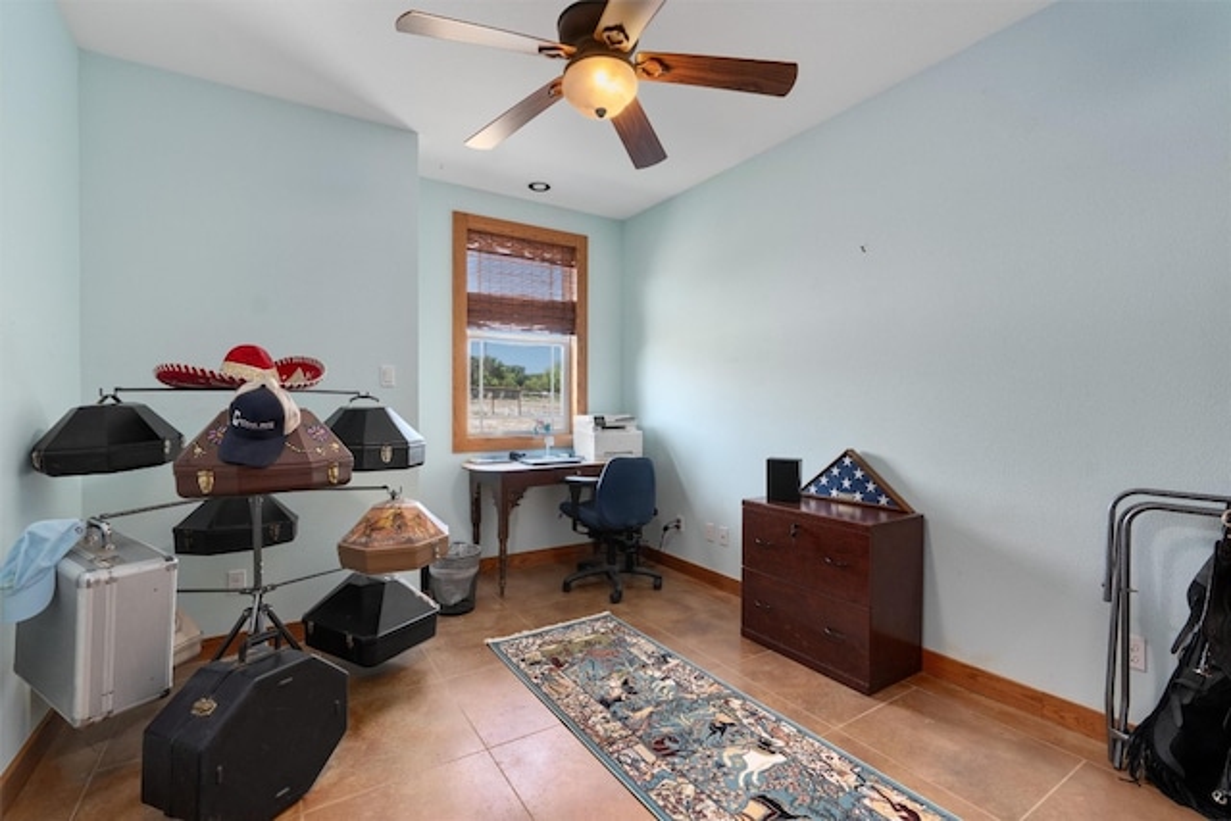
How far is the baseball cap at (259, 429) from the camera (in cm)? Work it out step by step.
Opposite edges: (259, 381), (259, 468)
Physical size ≈ 28.7 cm
Size in pixels = 468 − 381 = 87 px
Focal length ≈ 550 px
Distance = focal length × physical size / size in pixels = 550 × 28.7 / 87 = 181.4 cm
